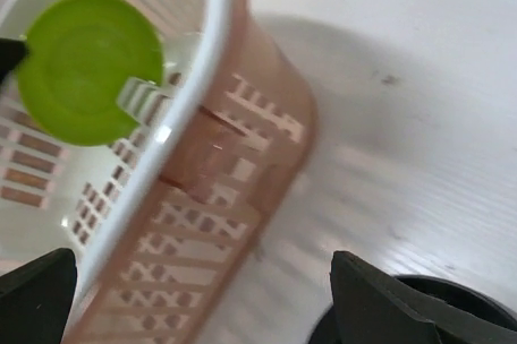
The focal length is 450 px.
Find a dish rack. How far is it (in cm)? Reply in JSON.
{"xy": [161, 211], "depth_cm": 26.1}
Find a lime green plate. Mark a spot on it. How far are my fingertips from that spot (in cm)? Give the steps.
Where the fingertips would meet: pixel (201, 259), depth ≈ 14.9 cm
Lime green plate: pixel (91, 42), depth ≈ 42.7 cm
Ahead = object depth − fingertip depth = 42.7 − 14.9 = 27.8 cm
Right of the fingertips ≈ -11.7 cm
Down from the fingertips ≈ -17.4 cm
Total distance = √(ahead² + right² + down²) = √(27.8² + (-11.7)² + (-17.4)²) = 34.8 cm
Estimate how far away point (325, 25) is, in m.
0.391
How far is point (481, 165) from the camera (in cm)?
28.6
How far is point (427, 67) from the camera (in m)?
0.324
